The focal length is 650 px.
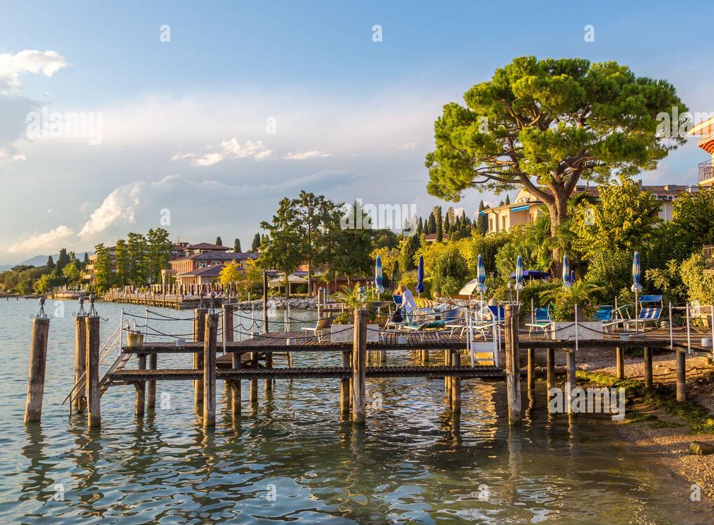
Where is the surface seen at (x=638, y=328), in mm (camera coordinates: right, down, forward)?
(9448, 2204, 21603)

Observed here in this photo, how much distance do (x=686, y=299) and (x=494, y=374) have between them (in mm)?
13135

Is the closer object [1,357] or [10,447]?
[10,447]

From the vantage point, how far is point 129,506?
1235 cm

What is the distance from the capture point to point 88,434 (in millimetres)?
17753

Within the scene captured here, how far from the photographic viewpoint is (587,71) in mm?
35662

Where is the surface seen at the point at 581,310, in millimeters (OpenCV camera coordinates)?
(8406, 1798, 24179)

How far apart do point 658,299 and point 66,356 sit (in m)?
32.7

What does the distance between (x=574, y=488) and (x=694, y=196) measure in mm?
23006

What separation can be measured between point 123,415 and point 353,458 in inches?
354

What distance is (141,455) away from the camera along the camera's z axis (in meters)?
15.8

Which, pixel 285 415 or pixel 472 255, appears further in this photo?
pixel 472 255

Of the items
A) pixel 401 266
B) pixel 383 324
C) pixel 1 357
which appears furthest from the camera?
pixel 401 266

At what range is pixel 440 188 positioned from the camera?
38.9 metres

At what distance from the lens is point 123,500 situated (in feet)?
41.6

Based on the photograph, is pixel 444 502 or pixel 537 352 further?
pixel 537 352

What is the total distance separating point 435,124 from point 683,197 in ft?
47.8

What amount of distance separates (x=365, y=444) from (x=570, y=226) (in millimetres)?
20932

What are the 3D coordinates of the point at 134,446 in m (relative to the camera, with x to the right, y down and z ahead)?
(-5.56, 4.62, 16.62)

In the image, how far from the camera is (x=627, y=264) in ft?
92.1

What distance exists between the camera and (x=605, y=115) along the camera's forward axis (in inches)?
1304

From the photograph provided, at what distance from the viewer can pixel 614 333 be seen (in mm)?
19839

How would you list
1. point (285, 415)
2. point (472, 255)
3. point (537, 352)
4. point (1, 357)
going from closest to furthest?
point (285, 415)
point (537, 352)
point (1, 357)
point (472, 255)
